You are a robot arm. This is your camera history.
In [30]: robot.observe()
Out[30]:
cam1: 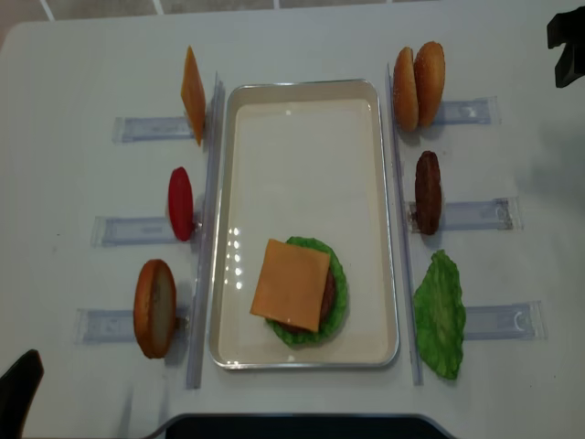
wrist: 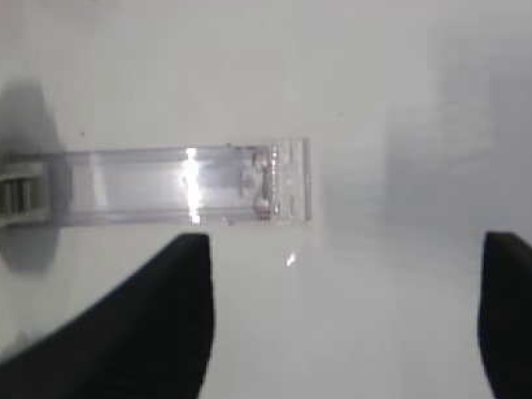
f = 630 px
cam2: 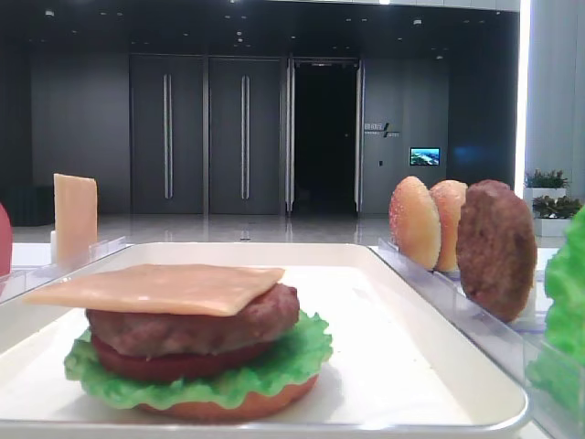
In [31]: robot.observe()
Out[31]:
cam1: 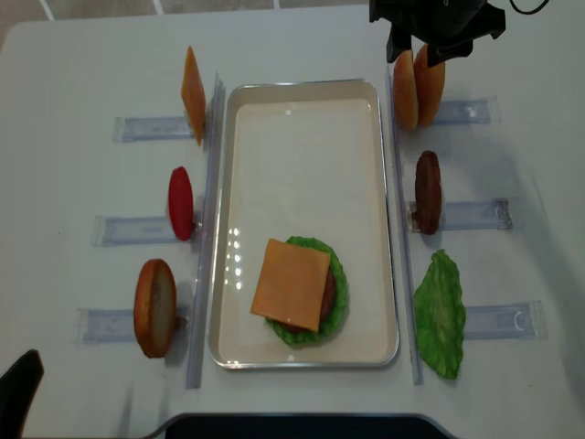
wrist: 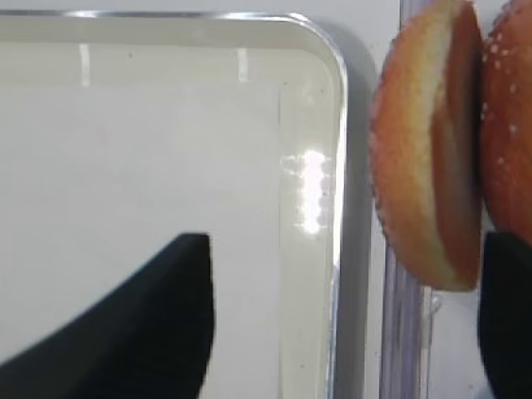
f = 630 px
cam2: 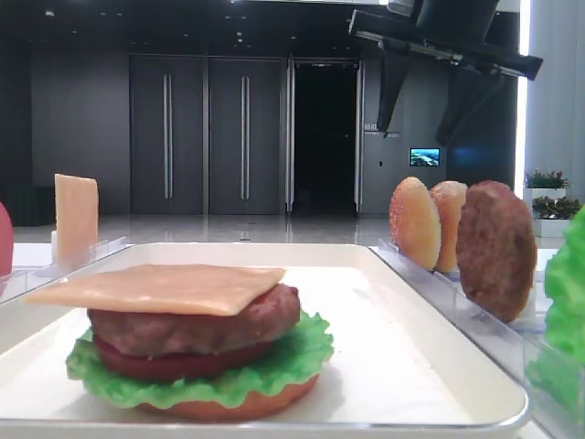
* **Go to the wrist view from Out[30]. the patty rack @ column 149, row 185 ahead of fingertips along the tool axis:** 16.6 centimetres
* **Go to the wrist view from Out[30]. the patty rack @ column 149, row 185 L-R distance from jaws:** left by 9.1 centimetres
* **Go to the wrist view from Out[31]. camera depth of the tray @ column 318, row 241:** 26.7 centimetres
